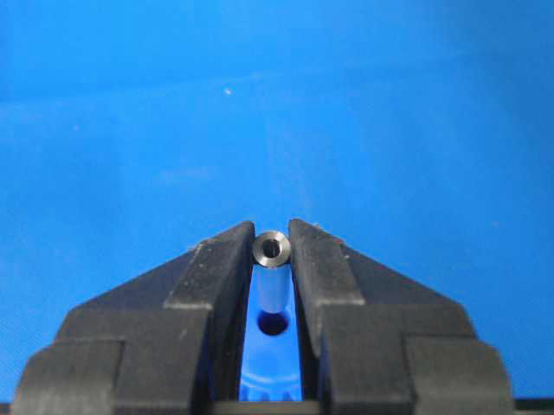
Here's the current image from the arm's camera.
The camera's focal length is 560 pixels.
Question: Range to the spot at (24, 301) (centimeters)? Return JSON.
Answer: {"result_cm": 26.0}

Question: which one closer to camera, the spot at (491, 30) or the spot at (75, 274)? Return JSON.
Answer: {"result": "spot at (75, 274)"}

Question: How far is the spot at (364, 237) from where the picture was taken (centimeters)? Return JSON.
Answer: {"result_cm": 27.0}

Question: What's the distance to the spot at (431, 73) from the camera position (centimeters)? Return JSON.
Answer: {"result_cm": 30.8}

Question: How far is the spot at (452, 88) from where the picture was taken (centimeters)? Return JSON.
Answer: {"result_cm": 30.4}

